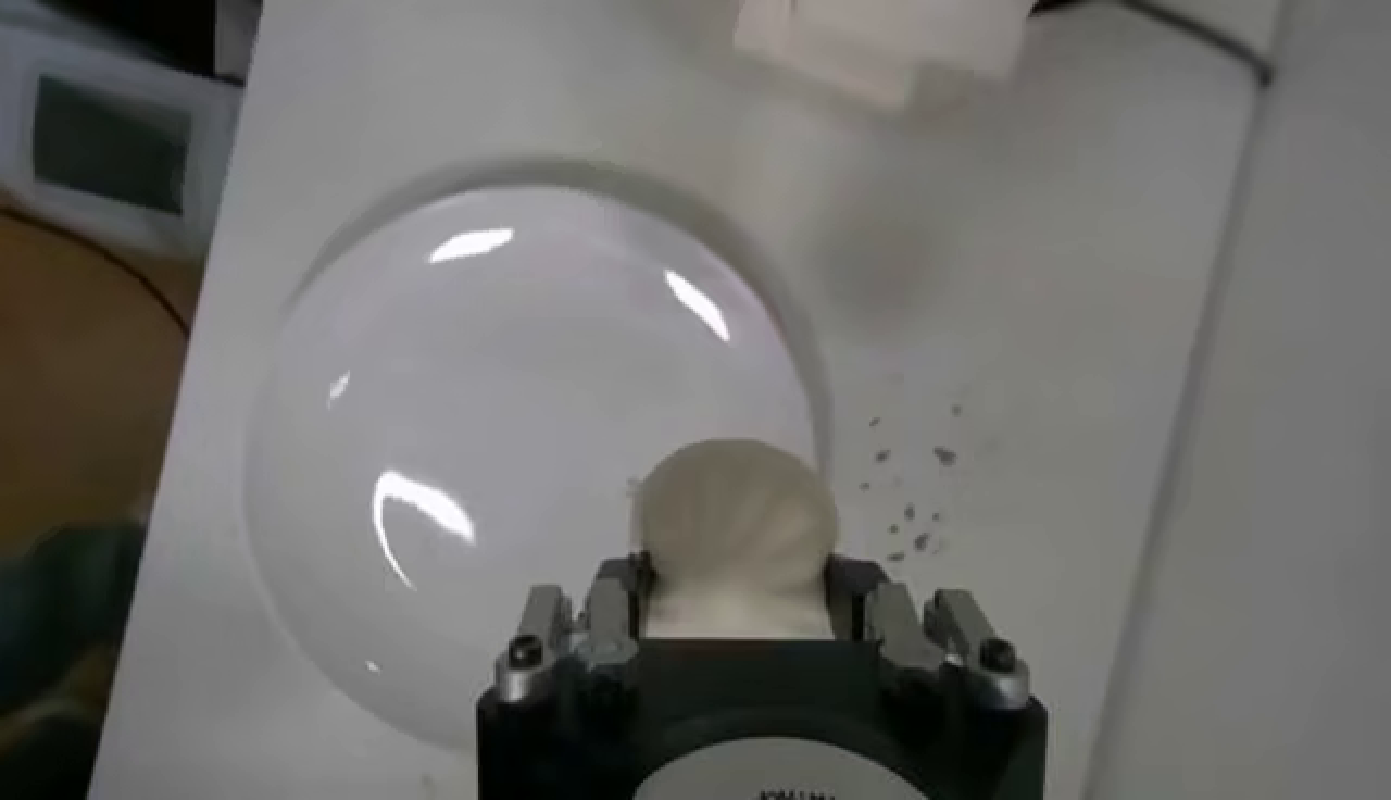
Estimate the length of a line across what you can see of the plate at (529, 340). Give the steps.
Real size ≈ 30.8 cm
Edge pixels: (274, 609), (710, 250)
Apparent size = √((710 − 274)² + (609 − 250)²) = 565 px
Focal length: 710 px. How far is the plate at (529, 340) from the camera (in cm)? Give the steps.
Distance = focal length × real size / apparent size = 710 × 30.8 / 565 = 38.7 cm
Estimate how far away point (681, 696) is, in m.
0.143
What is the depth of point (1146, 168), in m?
0.452
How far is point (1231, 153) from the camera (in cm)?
45.8
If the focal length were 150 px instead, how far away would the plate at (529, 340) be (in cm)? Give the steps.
Distance = focal length × real size / apparent size = 150 × 30.8 / 565 = 8.2 cm
